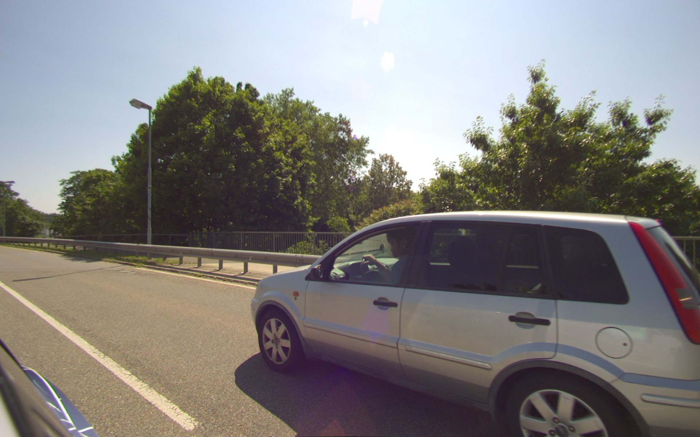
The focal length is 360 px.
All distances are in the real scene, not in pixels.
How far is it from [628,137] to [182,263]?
1591 centimetres

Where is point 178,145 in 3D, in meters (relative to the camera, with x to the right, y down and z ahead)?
(-10.31, -4.33, 22.59)

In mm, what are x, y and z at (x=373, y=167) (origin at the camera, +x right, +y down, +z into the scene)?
(4178, -7087, 53215)

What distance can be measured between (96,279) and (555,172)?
13.6 metres

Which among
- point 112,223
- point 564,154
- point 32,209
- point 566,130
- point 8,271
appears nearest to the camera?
point 564,154

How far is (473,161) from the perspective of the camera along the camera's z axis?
42.2ft

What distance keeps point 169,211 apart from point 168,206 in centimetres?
361

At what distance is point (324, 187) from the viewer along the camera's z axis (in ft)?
130

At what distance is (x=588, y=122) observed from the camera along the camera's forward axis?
9801 millimetres

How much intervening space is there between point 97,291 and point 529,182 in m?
13.4

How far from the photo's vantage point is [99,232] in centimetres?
3388

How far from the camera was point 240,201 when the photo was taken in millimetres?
20432

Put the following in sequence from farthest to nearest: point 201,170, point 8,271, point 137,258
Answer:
point 201,170 > point 137,258 > point 8,271

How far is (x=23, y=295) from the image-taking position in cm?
807

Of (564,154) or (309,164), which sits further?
(309,164)

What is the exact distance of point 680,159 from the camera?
40.2 feet

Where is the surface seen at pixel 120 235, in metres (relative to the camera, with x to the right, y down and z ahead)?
(-18.55, 1.42, 30.11)

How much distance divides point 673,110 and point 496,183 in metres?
6.01

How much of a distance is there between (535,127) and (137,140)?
23.7 meters

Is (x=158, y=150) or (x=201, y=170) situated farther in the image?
(x=158, y=150)

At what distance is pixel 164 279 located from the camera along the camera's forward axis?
9914mm

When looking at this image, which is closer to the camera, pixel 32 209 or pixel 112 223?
pixel 112 223

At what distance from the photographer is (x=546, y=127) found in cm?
1078
